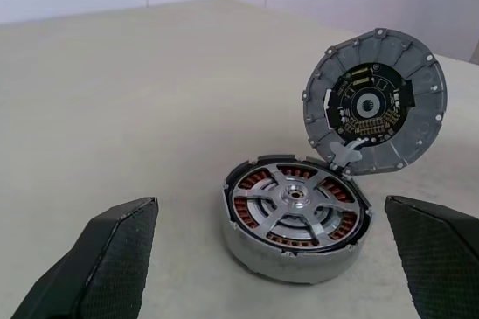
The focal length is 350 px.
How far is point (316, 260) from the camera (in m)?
0.173
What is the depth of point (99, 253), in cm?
6.6
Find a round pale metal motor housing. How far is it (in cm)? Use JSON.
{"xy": [298, 219], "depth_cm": 18.9}
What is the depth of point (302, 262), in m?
0.171
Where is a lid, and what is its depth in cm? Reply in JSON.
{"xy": [374, 99], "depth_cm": 19.3}
